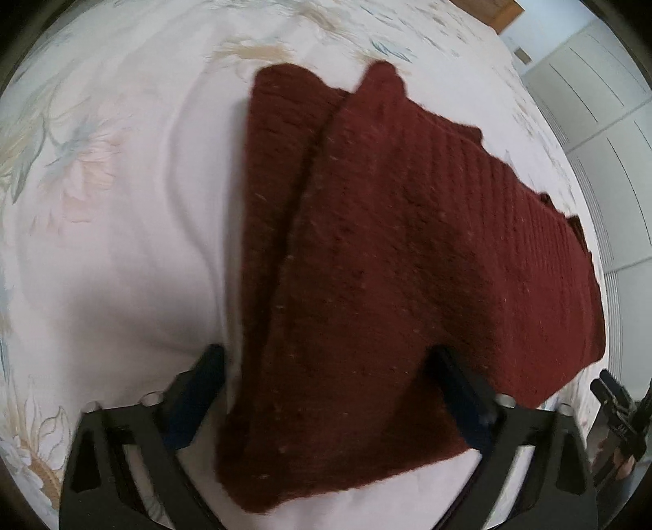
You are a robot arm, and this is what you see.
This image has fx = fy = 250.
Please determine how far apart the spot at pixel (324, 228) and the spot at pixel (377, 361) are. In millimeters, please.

56 mm.

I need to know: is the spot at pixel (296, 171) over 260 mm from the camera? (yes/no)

No.

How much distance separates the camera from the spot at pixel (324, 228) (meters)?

0.096 m.

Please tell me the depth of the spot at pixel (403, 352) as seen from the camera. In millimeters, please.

100 mm.

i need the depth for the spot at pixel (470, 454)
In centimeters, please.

12.3 cm.

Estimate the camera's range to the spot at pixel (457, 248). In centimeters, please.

11.2 cm.

